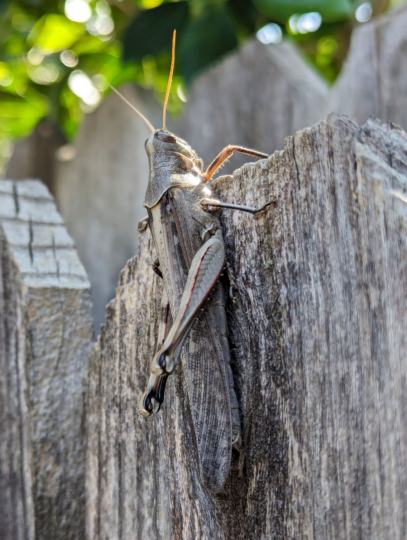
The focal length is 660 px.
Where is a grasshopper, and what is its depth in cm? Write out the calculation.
Location: (193, 293)
Opposite edges: (173, 33), (212, 490)
Size in the image = √((212 − 173)² + (490 − 33)²) = 459 px
Physical size ≈ 6.2 cm
Distance = focal length × physical size ÷ size in the image = 660 × 6.2 ÷ 459 = 8.9 cm
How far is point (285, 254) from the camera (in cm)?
8.3
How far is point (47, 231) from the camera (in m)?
0.12
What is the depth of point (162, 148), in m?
0.11
